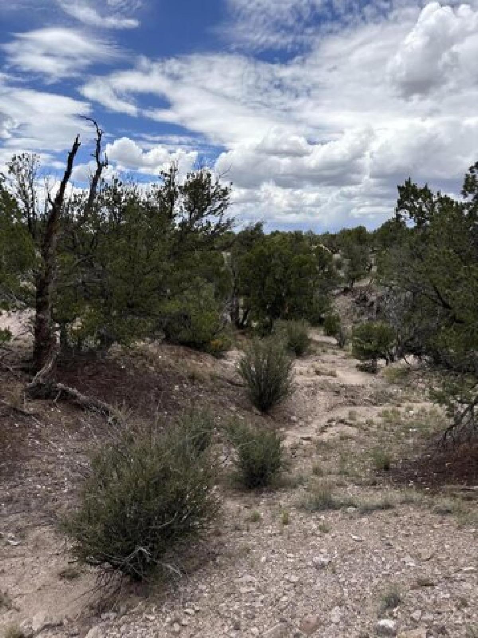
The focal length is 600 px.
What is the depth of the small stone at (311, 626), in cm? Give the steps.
Edges: (300, 624), (320, 624)
Real span ≈ 15.1 cm
Span in pixels = 320 − 300 = 20 px
Distance from the camera = focal length × real span / span in pixels = 600 × 15.1 / 20 = 453.0 cm
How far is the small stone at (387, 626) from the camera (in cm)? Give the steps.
Edges: (375, 627), (396, 627)
Real span ≈ 14.5 cm
Span in pixels = 396 − 375 = 21 px
Distance from the camera = focal length × real span / span in pixels = 600 × 14.5 / 21 = 414.3 cm
